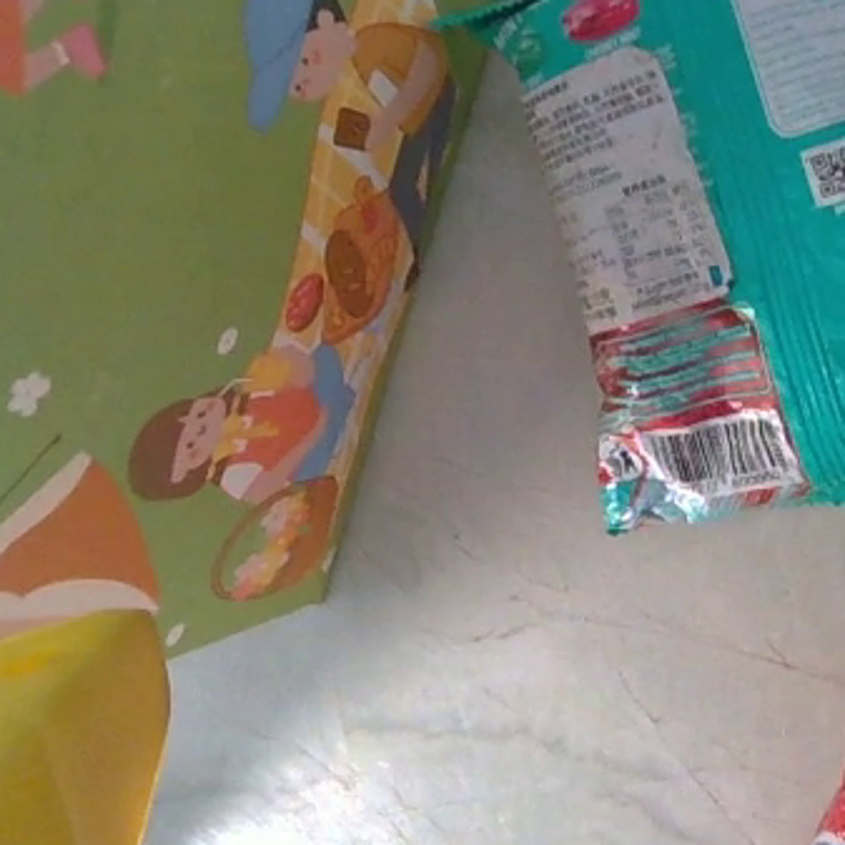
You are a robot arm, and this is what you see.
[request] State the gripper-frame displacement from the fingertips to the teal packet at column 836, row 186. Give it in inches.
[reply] 2.6in to the right, 0.1in up, 4.8in forward.
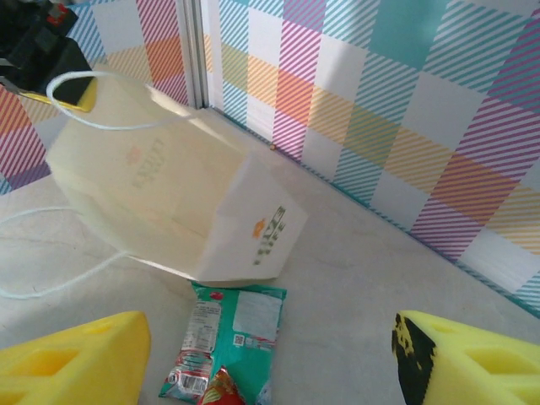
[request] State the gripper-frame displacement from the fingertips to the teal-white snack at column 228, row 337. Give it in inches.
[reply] 1.9in to the left, 9.7in down, 8.5in forward.
